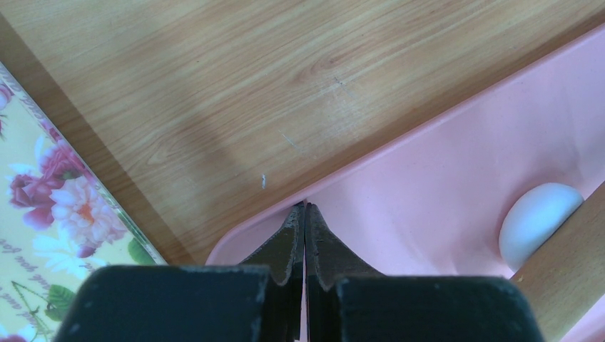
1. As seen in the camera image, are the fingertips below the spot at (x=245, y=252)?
No.
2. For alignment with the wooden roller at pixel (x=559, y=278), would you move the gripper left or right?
It's right for the wooden roller at pixel (x=559, y=278).
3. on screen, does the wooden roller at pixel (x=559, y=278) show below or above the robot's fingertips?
In the photo, the wooden roller at pixel (x=559, y=278) is below the robot's fingertips.
